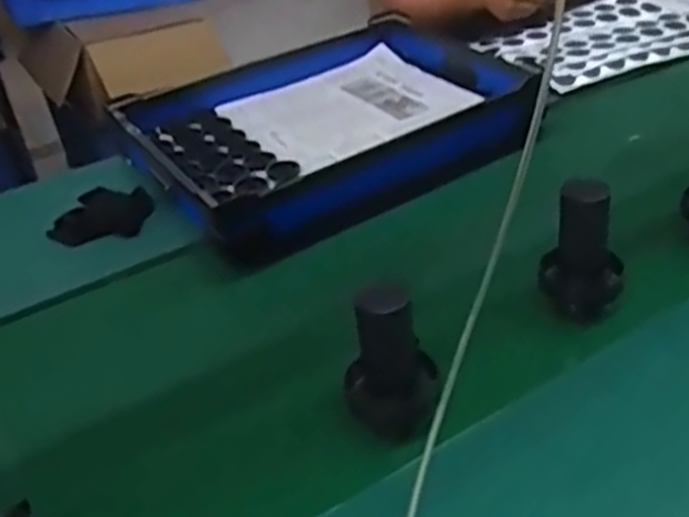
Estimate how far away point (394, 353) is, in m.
0.744
